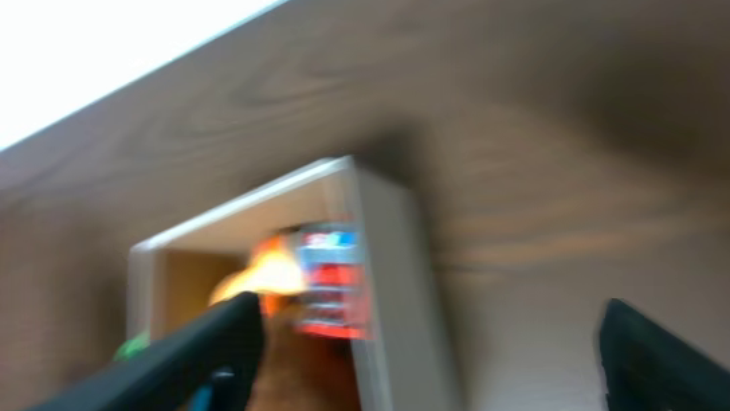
How far into the scene is the box @ (x=293, y=195), counting from the camera (millimetres)? 297 millimeters
How far is the box @ (x=293, y=195) displaced sideways from the gripper fingers (millimetres)? Left by 91 millimeters
